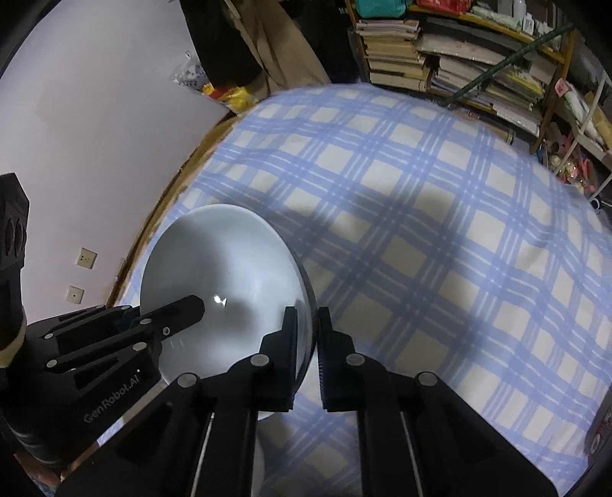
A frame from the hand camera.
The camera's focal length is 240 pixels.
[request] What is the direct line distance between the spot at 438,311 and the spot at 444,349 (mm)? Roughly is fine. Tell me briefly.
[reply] Looks like 27 millimeters.
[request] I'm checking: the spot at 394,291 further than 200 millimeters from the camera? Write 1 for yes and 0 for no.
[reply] 0
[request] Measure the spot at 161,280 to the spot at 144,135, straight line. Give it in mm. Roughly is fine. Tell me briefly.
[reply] About 920 millimeters, straight-line.
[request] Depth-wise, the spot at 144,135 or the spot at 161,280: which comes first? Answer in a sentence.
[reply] The spot at 161,280 is nearer.
